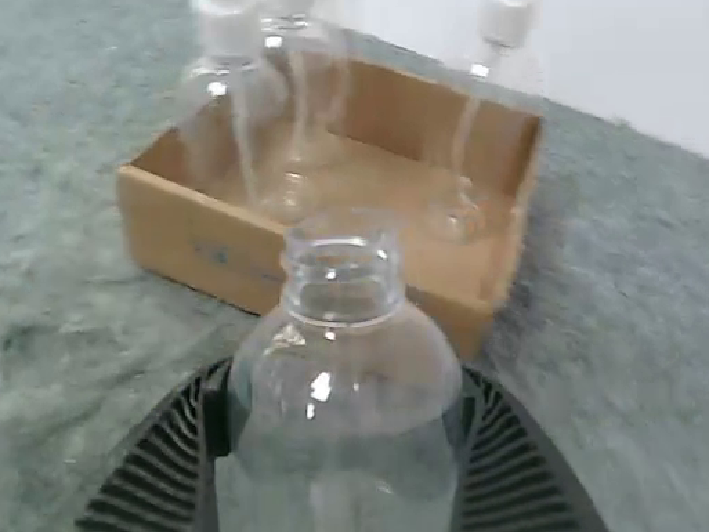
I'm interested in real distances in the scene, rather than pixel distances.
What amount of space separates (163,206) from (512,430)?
0.206m

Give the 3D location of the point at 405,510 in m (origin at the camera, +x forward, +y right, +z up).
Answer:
(0.116, 0.009, -0.045)

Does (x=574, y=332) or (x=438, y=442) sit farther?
(x=574, y=332)

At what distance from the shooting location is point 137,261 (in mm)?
305

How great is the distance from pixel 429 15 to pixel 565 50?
11.2cm

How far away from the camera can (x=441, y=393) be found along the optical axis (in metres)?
0.114

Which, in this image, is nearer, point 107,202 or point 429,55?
point 107,202

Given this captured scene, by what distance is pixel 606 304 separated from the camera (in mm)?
339

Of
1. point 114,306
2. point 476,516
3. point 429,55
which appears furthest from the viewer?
point 429,55

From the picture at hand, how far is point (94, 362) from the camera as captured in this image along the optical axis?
0.873ft

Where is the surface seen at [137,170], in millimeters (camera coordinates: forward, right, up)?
(269, -93, 41)

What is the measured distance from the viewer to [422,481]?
0.115 meters

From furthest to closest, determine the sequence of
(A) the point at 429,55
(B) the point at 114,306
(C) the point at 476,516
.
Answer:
(A) the point at 429,55, (B) the point at 114,306, (C) the point at 476,516

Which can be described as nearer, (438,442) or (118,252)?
(438,442)

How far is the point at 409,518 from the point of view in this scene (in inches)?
4.62

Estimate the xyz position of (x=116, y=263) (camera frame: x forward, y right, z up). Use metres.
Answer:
(0.305, -0.115, 0.001)

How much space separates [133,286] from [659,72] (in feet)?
1.297

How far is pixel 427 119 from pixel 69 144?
8.34 inches

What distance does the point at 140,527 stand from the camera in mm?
85

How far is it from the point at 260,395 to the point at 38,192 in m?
0.270

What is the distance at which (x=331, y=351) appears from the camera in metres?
0.111

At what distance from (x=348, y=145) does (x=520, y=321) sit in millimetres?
166

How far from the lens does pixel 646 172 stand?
42.7cm
